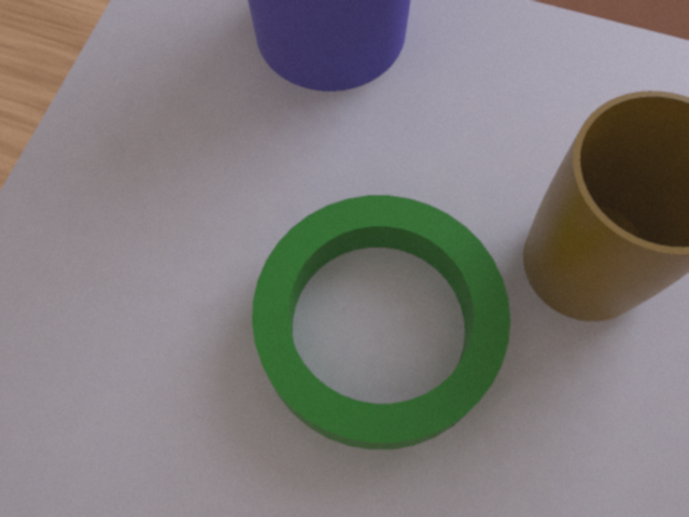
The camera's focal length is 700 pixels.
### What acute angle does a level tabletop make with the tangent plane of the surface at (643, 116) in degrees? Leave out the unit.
90

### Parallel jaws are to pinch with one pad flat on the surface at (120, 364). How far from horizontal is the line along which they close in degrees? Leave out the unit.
90

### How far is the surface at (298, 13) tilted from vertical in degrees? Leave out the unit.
1

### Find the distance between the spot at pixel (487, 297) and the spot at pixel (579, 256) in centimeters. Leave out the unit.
4.5

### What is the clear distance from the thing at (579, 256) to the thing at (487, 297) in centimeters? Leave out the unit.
1.7

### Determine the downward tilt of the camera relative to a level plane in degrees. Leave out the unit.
68

